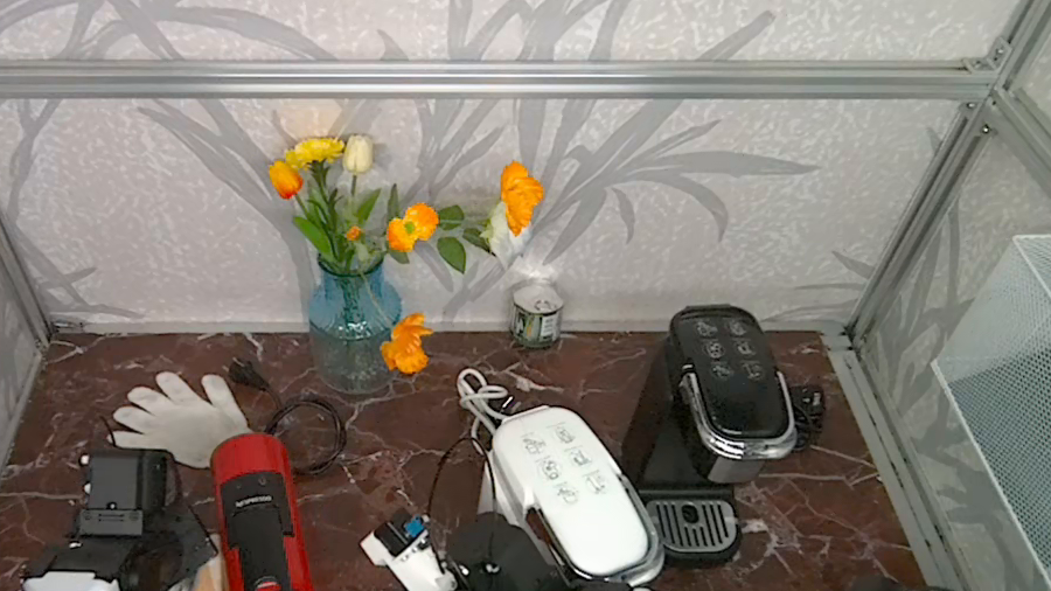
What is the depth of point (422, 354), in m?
0.910
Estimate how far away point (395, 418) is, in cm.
113.7
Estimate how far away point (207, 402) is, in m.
1.142
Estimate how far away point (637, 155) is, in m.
1.073
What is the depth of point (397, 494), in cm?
106.1
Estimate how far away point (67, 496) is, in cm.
105.6
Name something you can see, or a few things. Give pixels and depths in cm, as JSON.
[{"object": "small green can", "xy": [537, 312], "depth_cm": 118.0}, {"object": "blue glass vase with flowers", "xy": [357, 335], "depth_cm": 107.8}, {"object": "white power cable", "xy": [479, 395], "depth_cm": 111.2}, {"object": "black coffee machine", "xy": [707, 411], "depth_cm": 84.4}]
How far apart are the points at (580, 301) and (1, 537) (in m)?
0.822
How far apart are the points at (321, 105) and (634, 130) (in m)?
0.378
